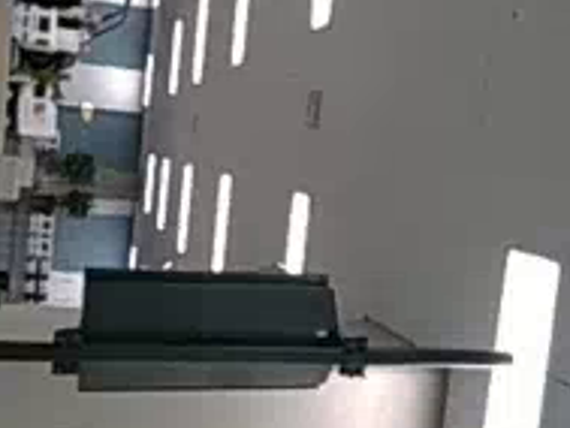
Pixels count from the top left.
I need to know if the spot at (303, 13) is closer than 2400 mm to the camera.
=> No
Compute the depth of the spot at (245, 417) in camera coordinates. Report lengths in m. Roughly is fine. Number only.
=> 2.55
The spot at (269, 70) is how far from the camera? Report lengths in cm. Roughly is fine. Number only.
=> 576
